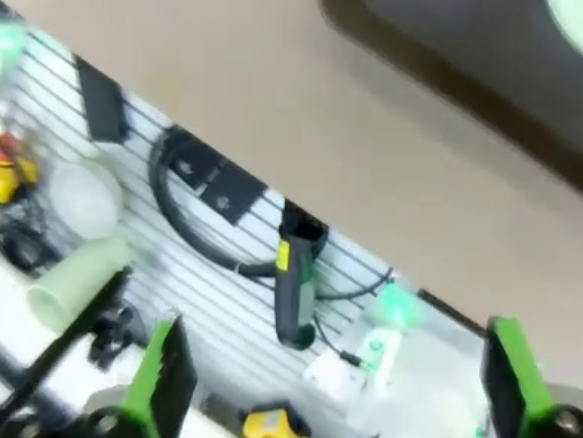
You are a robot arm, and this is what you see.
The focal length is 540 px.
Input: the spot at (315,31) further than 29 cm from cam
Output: Yes
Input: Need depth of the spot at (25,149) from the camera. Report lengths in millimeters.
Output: Close to 752 mm.
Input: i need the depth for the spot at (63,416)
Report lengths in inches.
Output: Close to 40.8 in.
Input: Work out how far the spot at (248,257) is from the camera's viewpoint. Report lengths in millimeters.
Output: 694 mm from the camera.
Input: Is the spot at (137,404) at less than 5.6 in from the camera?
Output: Yes
